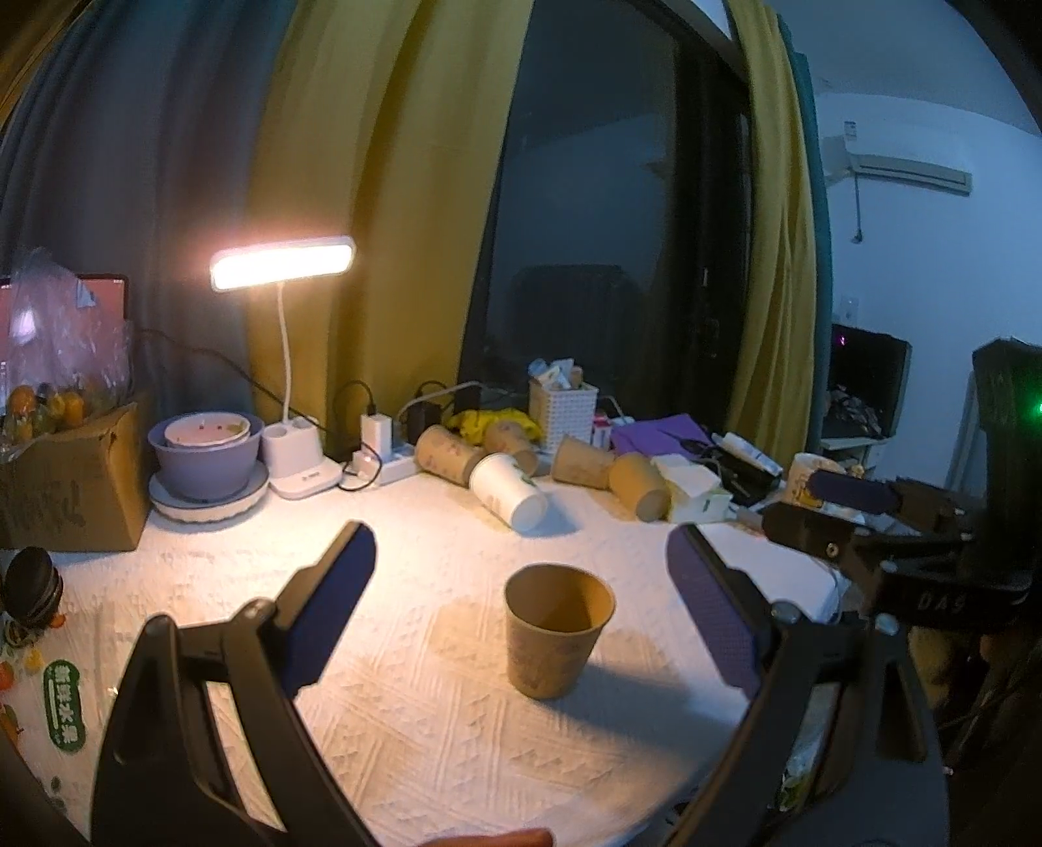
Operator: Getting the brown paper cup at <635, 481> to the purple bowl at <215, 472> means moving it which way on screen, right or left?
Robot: left
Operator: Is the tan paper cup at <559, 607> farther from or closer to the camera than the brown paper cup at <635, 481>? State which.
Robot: closer
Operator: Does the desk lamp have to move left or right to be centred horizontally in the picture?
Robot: right
